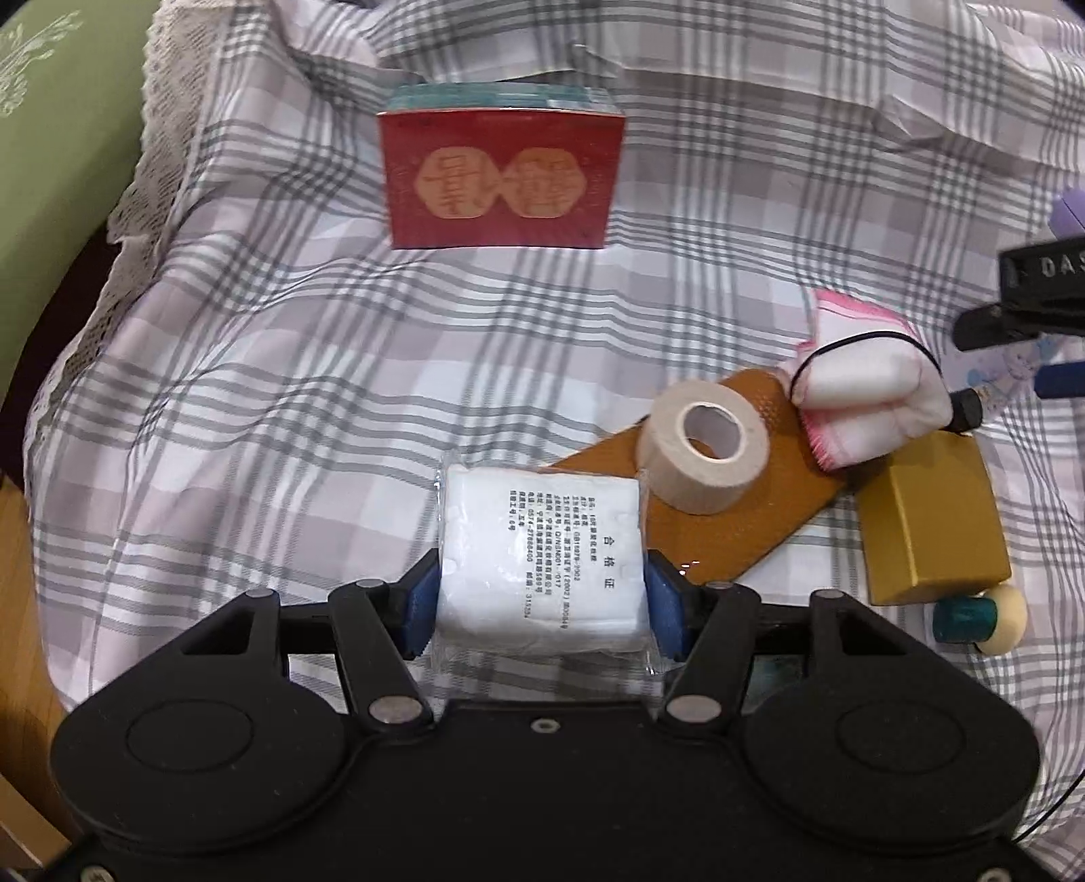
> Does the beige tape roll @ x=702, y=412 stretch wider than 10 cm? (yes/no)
no
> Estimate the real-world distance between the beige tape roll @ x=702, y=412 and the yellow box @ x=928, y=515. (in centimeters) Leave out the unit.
13
